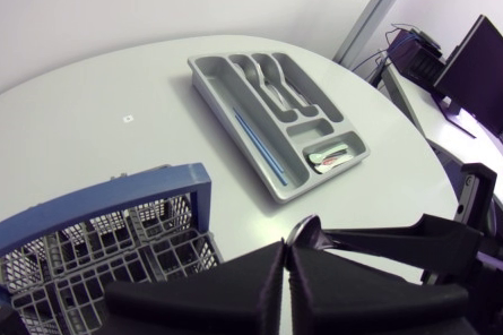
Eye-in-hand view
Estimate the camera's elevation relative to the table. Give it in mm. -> 342 millimetres
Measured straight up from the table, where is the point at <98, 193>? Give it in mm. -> 217 millimetres
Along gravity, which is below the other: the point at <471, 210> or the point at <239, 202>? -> The point at <239, 202>
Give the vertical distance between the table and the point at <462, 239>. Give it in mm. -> 272 millimetres
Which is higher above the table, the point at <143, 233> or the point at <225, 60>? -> The point at <143, 233>
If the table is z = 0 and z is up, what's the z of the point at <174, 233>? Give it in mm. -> 123 millimetres
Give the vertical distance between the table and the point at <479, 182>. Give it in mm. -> 289 millimetres
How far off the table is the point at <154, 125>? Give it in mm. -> 0 millimetres
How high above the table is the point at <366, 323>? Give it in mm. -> 305 millimetres
